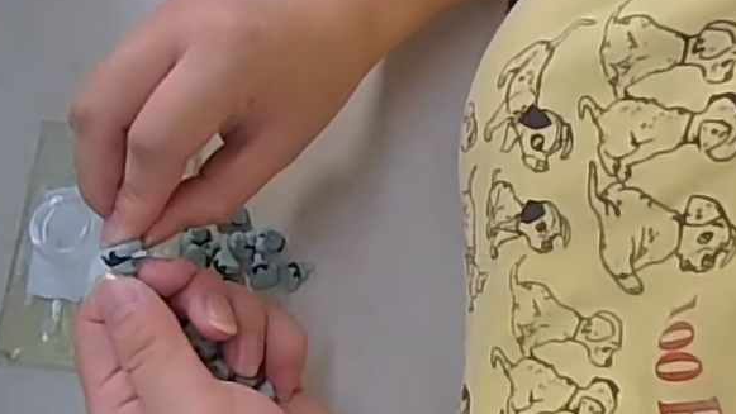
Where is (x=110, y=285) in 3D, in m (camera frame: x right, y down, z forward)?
(-0.081, 0.025, 0.239)

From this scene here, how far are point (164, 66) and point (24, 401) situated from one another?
17.0 centimetres

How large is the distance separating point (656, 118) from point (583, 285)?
2.12 inches

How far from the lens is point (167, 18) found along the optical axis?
0.767 ft

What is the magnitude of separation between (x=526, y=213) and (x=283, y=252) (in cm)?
12.1

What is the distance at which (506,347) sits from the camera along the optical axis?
250mm

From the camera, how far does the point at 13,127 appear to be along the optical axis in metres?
0.341

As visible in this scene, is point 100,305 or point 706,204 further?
point 100,305

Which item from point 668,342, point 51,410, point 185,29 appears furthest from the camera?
point 51,410

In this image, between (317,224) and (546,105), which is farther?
(317,224)

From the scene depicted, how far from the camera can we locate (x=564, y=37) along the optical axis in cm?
25.1

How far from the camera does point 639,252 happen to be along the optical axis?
0.725ft

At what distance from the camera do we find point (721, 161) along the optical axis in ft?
0.656

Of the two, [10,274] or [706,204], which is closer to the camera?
[706,204]

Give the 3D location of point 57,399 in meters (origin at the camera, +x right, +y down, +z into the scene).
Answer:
(-0.130, 0.081, 0.316)

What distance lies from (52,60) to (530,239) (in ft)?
0.797

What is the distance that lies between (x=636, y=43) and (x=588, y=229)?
5.7 cm

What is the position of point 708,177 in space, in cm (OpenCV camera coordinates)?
(9.0, -0.8, 20.3)

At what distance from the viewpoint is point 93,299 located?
0.802ft

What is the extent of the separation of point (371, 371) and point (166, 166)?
0.451 feet

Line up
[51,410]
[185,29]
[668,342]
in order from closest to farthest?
[668,342], [185,29], [51,410]

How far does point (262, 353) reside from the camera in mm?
258

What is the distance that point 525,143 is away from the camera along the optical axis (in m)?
0.254
